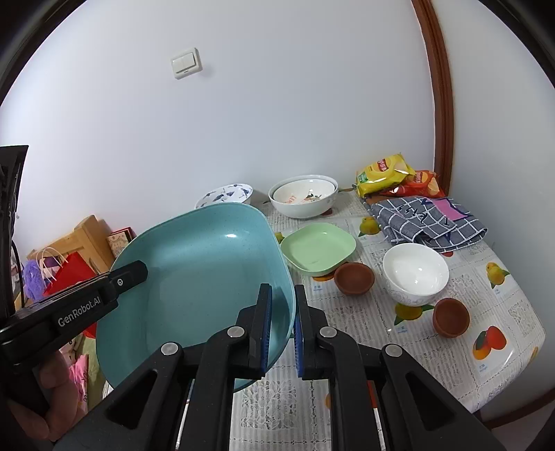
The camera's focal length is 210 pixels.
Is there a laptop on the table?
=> No, there is no laptop on the table.
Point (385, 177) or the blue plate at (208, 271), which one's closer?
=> The blue plate at (208, 271).
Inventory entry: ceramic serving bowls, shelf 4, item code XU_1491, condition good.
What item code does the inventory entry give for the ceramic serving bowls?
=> The item code is XU_1491.
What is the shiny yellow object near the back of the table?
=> A snack packet
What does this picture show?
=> A gripper with black fingers is holding up a teal dish over a table with a patterned cloth, bowls, a folded checked cloth and colourful packets.
